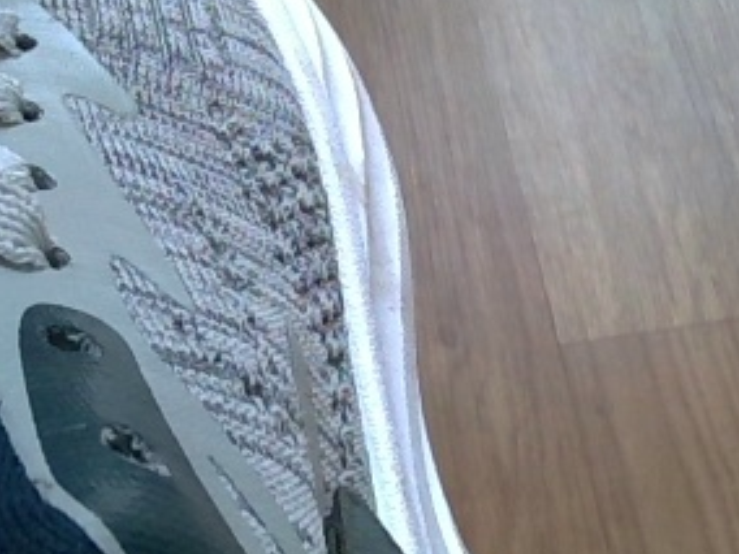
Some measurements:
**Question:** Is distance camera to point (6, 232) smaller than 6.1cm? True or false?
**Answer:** false

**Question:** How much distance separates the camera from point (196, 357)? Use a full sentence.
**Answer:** In camera coordinates, point (196, 357) has a depth of 8.8cm.

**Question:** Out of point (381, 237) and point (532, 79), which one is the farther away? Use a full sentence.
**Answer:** Between point (381, 237) and point (532, 79), the one lying at greater depth is point (532, 79).

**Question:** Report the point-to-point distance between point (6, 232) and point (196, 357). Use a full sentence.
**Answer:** In the real scene, point (6, 232) and point (196, 357) are separated by 1.9cm, point to point.

